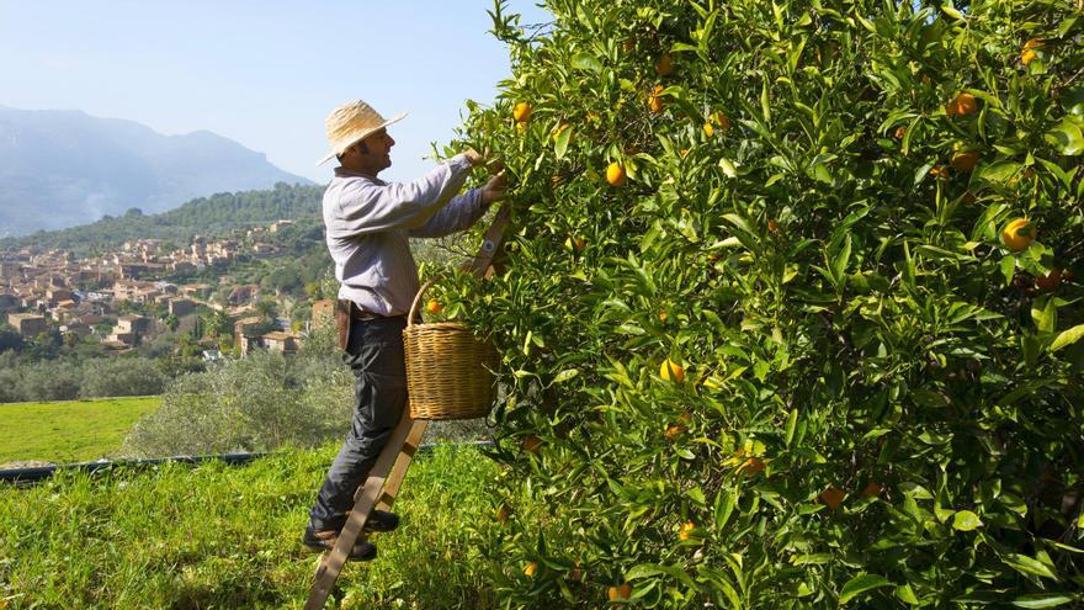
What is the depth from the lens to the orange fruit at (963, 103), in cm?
192.8
